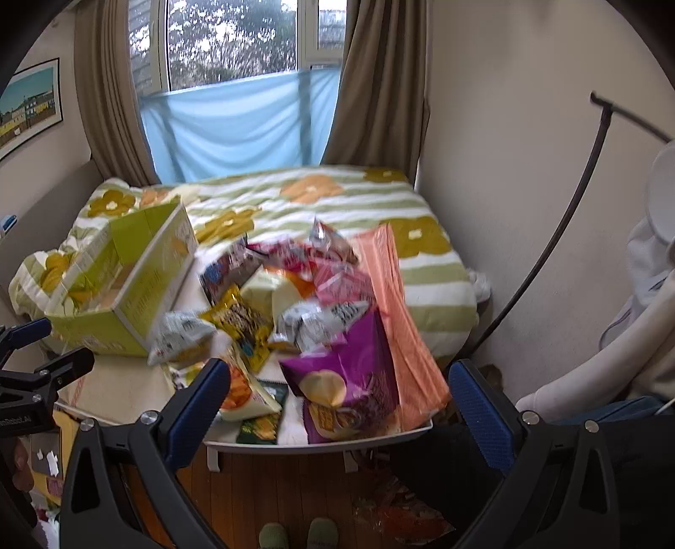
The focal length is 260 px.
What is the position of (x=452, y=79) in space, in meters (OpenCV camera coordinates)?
(0.518, -0.935, 0.794)

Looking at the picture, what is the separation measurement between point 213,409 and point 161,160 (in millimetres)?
1823

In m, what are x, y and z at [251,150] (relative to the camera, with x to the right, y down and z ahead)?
(-0.531, -0.844, 1.374)

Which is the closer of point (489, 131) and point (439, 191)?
point (489, 131)

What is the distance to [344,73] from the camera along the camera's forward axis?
0.988m

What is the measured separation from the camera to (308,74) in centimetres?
109.2

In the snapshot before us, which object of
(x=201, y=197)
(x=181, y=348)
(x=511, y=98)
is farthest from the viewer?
(x=201, y=197)

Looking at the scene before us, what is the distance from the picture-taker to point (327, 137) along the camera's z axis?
1.394 m

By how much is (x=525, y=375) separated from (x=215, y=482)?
1.114 meters

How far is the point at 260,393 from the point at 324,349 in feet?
0.346

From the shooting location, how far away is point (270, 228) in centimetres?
87.9

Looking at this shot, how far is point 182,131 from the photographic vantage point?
1171 mm

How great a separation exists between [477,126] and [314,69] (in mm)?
963

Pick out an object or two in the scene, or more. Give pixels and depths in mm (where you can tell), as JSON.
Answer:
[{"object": "wall", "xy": [506, 169], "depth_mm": 647}, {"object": "flowered striped quilt", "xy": [295, 211], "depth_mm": 958}, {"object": "gold bag", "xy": [245, 325], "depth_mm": 334}, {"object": "grey-white bag", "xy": [182, 334], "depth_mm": 281}, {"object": "bent black lamp pole", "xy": [561, 228]}, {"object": "low white table", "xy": [127, 389], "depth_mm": 279}]

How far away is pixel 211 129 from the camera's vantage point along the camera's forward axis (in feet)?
4.007

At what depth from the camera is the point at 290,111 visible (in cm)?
124.5

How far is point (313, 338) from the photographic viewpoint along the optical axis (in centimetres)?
29.8

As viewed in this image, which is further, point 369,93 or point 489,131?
point 369,93
